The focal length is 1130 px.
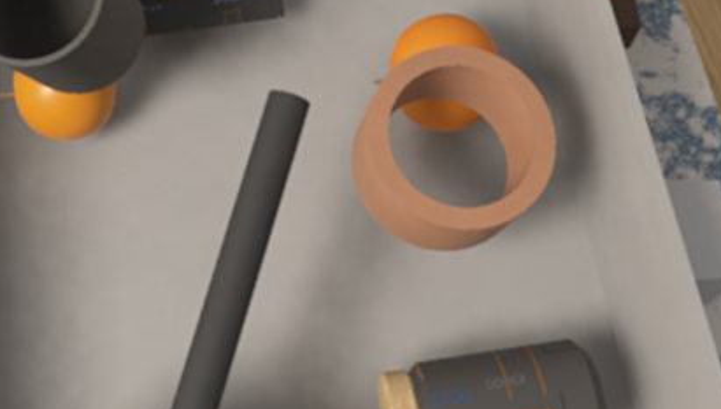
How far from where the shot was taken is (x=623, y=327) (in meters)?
0.626

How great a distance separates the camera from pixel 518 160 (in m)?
0.600

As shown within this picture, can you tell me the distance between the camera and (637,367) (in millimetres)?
613

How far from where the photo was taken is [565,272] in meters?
0.656

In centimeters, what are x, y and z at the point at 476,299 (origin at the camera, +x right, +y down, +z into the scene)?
(6.6, 5.4, 64.8)

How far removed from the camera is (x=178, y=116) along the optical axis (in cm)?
68.1

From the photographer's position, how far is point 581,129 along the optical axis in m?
0.645

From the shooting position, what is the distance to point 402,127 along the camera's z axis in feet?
2.249

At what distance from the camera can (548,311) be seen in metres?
0.647

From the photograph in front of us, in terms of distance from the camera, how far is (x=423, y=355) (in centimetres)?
63.5
